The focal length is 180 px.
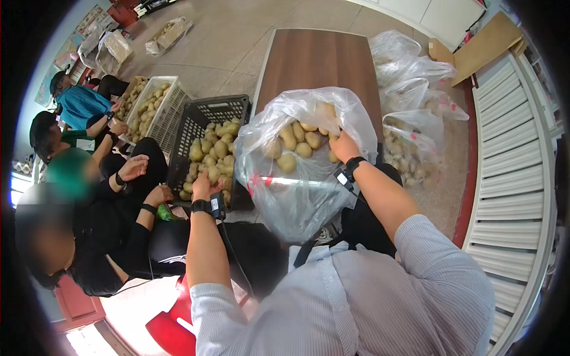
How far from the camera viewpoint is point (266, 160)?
0.62m

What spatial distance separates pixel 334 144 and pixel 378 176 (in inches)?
8.22

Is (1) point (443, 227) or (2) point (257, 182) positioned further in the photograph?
(1) point (443, 227)

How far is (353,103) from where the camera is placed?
458 millimetres

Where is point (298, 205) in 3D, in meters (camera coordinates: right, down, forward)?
(0.026, 0.083, 0.622)

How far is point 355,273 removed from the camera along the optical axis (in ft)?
0.93

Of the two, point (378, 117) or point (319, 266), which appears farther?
point (378, 117)

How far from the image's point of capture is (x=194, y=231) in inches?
14.94

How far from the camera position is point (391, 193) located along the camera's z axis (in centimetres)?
36.4

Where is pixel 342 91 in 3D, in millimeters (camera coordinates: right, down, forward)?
(144, -251, 452)

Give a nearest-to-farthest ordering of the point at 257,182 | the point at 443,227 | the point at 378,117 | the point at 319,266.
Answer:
the point at 319,266 < the point at 257,182 < the point at 378,117 < the point at 443,227

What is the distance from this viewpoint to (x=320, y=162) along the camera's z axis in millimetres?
647

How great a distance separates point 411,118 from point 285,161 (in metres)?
0.62

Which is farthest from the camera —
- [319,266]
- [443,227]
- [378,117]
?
[443,227]

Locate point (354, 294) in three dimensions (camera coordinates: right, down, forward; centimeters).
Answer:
(9.7, 17.5, 22.9)

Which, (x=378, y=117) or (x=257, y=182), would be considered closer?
(x=257, y=182)

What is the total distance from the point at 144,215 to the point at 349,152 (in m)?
0.76

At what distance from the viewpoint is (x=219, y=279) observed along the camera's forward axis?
32.7 cm

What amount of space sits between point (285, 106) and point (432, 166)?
84.5 centimetres

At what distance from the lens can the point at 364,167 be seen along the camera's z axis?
454mm

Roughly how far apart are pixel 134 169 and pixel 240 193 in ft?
1.84

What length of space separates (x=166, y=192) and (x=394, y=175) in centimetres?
86.5

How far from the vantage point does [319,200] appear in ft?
2.04
